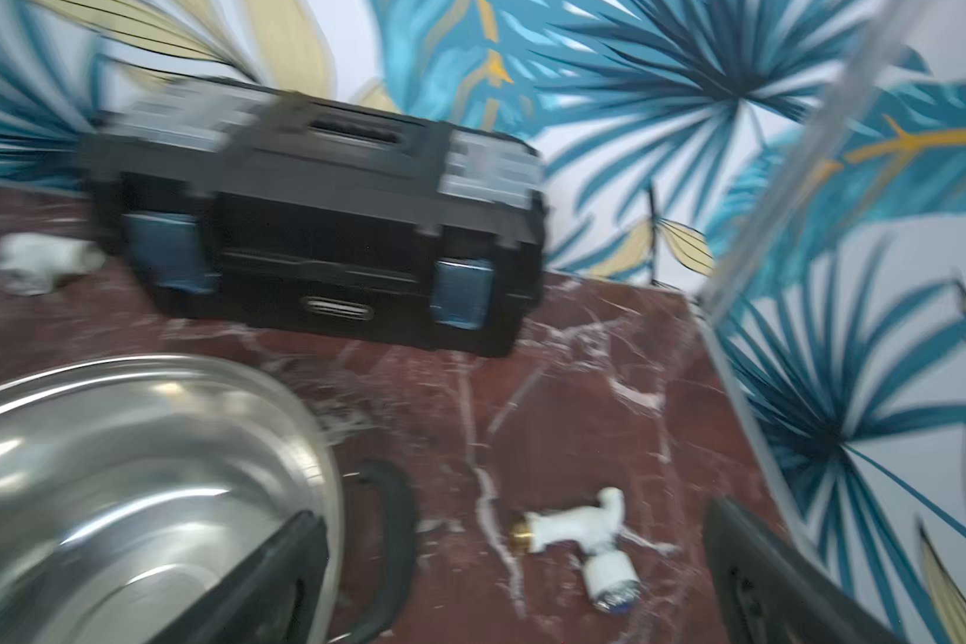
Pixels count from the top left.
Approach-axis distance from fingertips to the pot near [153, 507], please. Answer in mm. about 134 millimetres
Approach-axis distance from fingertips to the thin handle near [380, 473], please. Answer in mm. about 106 millimetres
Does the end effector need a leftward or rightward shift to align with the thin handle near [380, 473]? left
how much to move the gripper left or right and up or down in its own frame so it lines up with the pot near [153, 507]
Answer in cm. 27.4 centimetres left; 18.1 centimetres down
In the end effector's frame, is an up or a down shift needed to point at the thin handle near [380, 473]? down
